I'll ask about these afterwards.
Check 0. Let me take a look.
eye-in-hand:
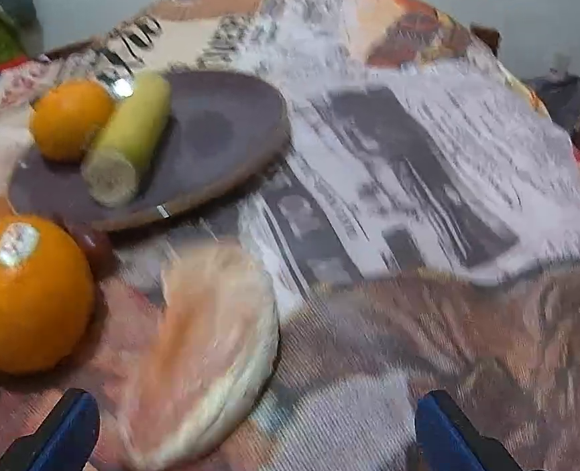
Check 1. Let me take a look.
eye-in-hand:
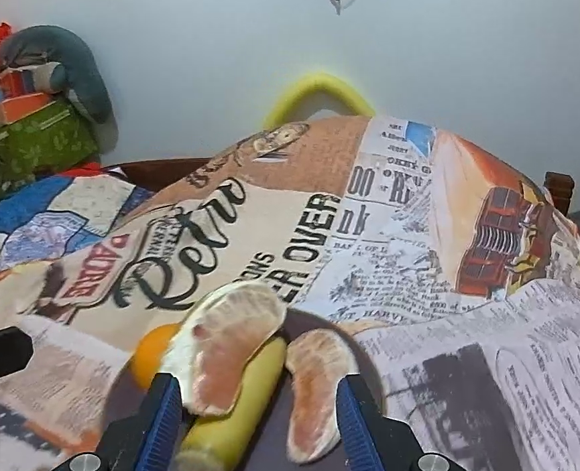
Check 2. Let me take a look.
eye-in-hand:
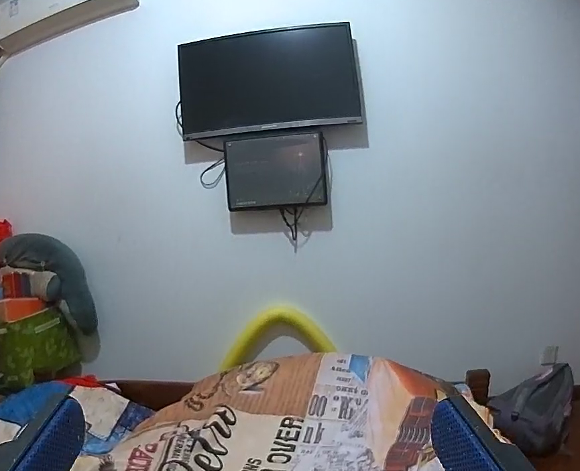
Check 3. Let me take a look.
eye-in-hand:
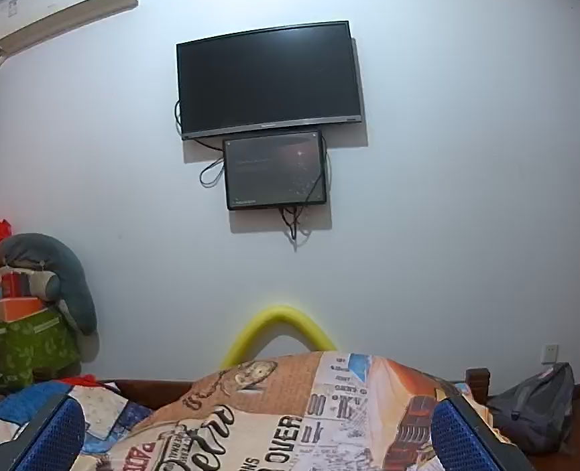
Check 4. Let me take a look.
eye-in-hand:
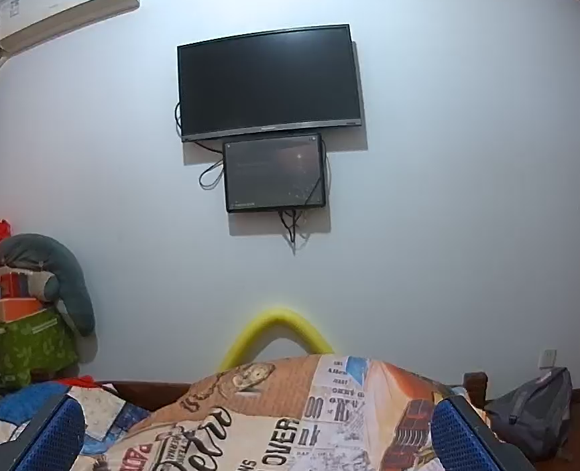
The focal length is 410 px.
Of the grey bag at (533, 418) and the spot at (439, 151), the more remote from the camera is the spot at (439, 151).
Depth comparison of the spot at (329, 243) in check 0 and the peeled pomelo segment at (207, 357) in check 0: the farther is the spot at (329, 243) in check 0.
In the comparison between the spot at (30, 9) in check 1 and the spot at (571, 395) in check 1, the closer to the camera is the spot at (571, 395) in check 1.
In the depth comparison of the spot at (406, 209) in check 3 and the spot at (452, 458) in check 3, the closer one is the spot at (452, 458) in check 3.
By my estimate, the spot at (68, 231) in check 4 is 178.9 centimeters from the camera.
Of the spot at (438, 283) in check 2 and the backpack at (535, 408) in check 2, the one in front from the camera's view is the backpack at (535, 408) in check 2.
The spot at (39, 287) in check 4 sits 159.9 centimeters from the camera.
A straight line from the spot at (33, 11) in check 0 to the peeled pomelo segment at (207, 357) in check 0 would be 179.2 centimeters long.
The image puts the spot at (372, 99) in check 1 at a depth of 140.6 centimeters.
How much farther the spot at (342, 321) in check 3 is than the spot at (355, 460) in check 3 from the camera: 111.1 centimeters.
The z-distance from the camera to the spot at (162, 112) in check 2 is 171.7 centimeters.
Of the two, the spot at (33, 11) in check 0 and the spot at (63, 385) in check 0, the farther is the spot at (33, 11) in check 0.
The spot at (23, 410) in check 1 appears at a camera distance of 25.3 centimeters.
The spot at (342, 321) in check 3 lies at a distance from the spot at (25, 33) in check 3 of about 214.0 centimeters.
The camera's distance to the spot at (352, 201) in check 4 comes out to 165.1 centimeters.
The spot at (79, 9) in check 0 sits 134.0 centimeters from the camera.
